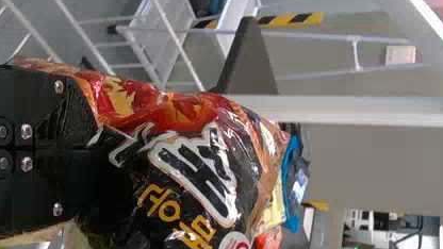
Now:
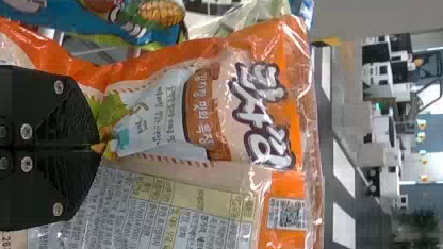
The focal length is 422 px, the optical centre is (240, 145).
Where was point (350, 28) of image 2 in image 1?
[339, 196]
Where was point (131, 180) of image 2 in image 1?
out of view
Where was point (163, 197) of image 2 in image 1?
out of view
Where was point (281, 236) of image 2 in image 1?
out of view
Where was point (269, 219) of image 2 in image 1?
out of view
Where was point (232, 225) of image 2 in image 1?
out of view
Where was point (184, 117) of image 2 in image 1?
out of view
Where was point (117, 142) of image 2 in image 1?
out of view
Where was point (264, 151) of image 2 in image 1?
out of view
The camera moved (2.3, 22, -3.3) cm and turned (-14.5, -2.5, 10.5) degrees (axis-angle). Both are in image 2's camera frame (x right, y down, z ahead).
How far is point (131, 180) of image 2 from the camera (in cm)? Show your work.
Same point in image 1: out of view, so can't triangulate
Depth: about 16.9 cm
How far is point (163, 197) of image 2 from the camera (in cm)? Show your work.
Same point in image 1: out of view, so can't triangulate
Depth: about 16.6 cm
